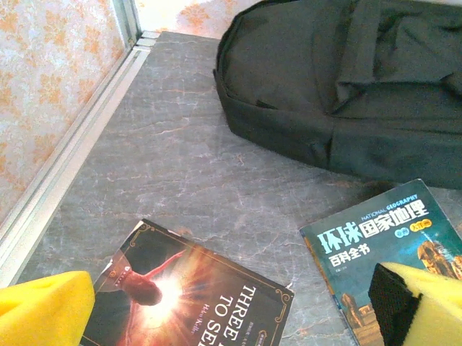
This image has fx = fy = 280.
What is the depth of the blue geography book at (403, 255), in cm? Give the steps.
Actual span ≈ 16.3 cm
Opposite edges: (330, 292), (454, 230)
Apparent span = √((454 - 330)² + (292 - 230)²) = 139 px
Distance from the camera = focal length × actual span / apparent span = 280 × 16.3 / 139 = 32.8 cm
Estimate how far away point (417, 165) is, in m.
0.332
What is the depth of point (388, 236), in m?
0.351
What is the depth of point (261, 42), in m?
0.424
